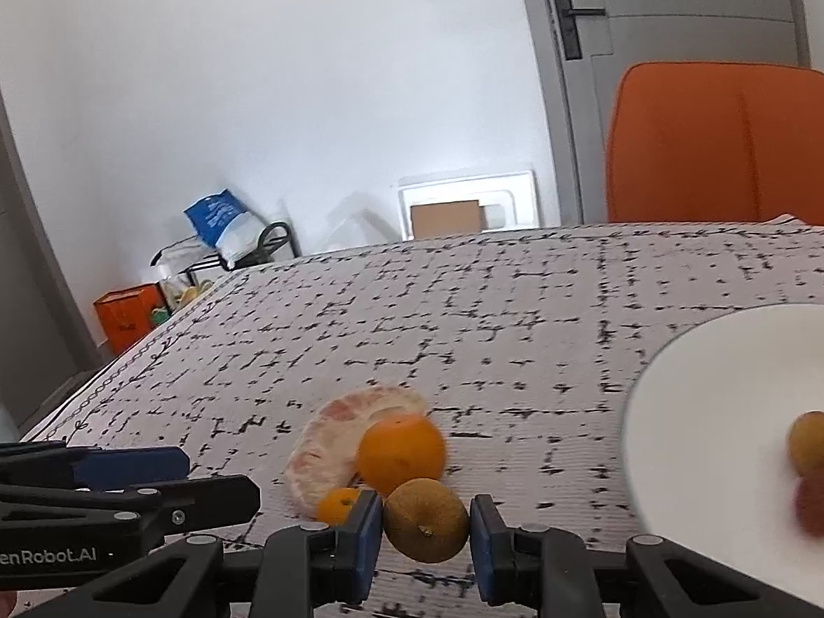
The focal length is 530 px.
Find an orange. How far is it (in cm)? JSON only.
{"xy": [400, 449], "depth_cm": 21.6}
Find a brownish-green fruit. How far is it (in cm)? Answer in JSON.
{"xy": [813, 436], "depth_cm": 16.7}
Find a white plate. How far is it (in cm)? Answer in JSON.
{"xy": [712, 411], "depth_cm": 20.2}
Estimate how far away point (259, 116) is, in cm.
170.4
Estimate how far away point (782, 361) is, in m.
0.210
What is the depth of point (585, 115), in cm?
141.8
